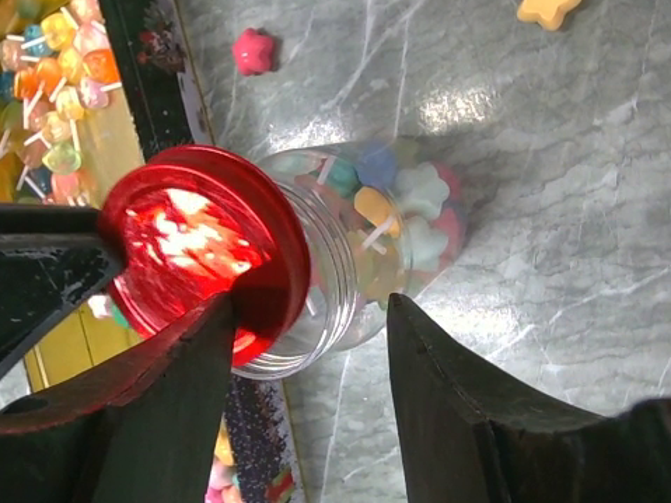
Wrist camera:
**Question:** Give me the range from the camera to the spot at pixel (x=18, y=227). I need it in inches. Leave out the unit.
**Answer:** 6.1

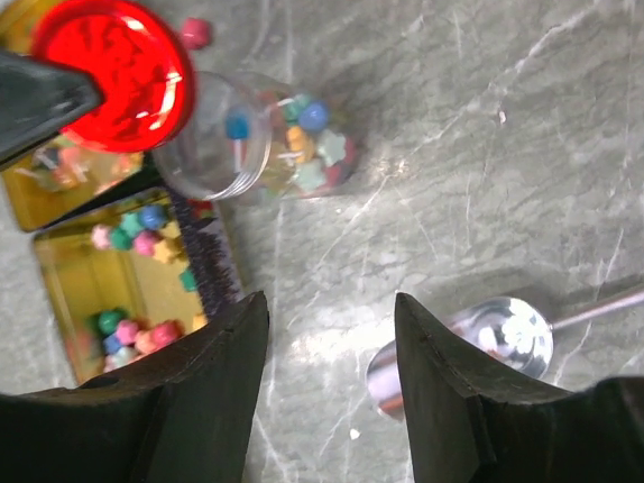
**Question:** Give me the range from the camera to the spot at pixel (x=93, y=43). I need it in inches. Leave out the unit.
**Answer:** 7.3

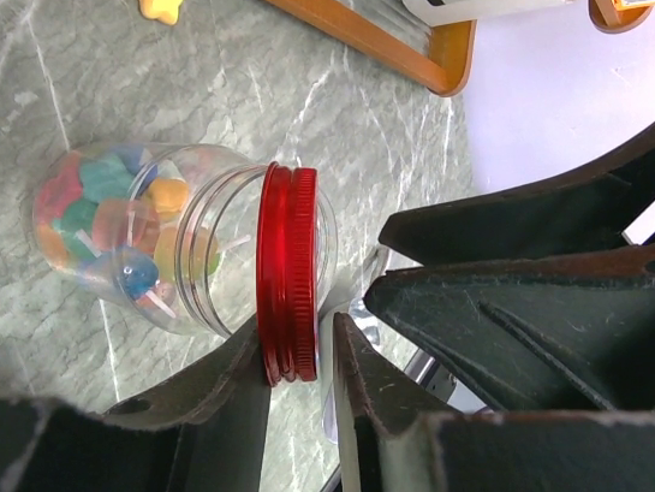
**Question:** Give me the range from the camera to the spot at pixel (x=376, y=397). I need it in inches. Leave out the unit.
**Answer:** 3.1

